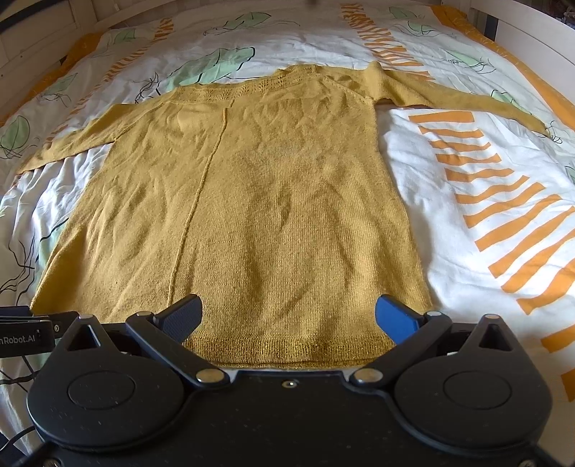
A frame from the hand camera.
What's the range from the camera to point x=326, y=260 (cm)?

19.6

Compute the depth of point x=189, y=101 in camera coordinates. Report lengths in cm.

39.1

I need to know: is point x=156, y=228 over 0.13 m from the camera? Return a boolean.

True

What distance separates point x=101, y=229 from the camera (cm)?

24.1

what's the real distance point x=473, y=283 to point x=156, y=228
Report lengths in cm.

27.6

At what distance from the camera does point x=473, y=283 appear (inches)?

6.6

